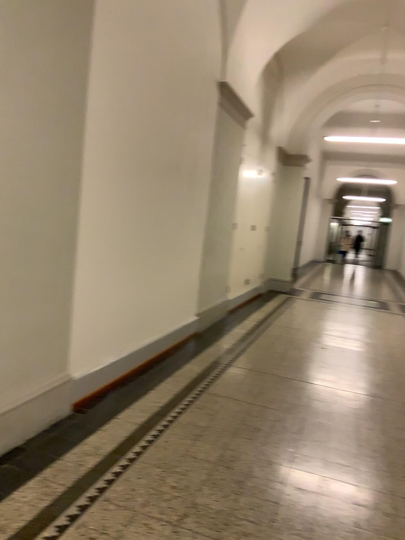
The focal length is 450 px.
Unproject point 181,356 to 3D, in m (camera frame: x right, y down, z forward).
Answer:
(-0.21, 0.94, 4.56)

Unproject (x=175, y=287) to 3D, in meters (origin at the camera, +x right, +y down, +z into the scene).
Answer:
(-0.27, 0.23, 4.55)

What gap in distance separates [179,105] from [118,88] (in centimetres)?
107

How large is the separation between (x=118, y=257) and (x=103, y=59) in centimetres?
137

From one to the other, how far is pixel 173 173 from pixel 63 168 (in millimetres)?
1605

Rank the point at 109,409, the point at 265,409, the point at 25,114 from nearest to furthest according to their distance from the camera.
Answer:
the point at 25,114, the point at 109,409, the point at 265,409

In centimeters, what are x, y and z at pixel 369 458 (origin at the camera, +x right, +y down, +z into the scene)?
(108, 125, 289)

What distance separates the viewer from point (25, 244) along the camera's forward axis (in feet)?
7.93

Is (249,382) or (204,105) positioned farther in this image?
(204,105)

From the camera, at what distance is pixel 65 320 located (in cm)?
287

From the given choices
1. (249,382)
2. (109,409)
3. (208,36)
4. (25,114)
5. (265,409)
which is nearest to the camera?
(25,114)

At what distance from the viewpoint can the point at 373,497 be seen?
2467mm

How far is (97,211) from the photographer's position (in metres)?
3.05

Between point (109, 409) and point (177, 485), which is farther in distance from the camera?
point (109, 409)

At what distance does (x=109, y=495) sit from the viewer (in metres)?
2.23

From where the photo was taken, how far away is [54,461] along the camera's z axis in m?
2.44

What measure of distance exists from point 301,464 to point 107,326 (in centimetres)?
166

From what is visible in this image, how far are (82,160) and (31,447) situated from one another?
5.67ft

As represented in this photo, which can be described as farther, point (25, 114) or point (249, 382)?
point (249, 382)

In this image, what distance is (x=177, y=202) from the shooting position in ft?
14.1

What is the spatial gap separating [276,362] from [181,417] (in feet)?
5.72

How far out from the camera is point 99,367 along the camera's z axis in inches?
132

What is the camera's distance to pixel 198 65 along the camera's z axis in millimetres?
4359
